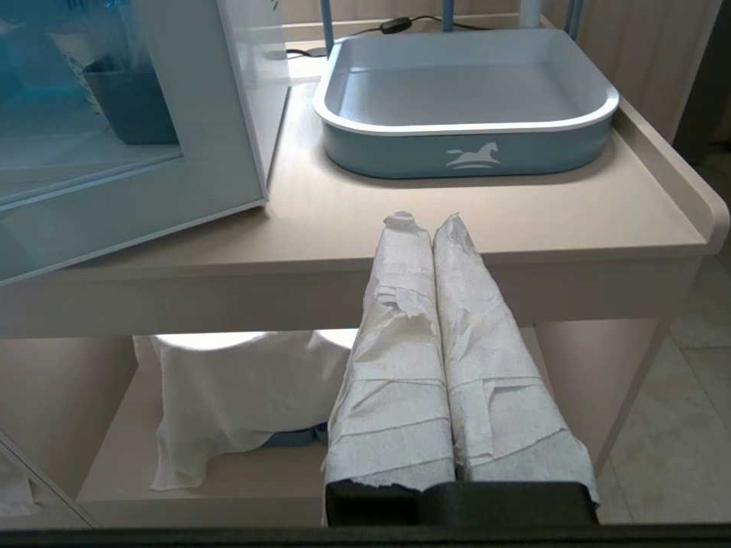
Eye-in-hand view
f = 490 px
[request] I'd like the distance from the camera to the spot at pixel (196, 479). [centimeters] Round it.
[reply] 83
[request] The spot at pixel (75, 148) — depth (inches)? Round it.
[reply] 21
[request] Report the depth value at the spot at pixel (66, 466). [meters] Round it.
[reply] 0.81
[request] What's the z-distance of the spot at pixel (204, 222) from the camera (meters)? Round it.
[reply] 0.51
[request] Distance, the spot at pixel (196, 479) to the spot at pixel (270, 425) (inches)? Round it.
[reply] 6
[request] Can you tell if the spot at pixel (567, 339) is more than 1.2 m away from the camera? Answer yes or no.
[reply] no
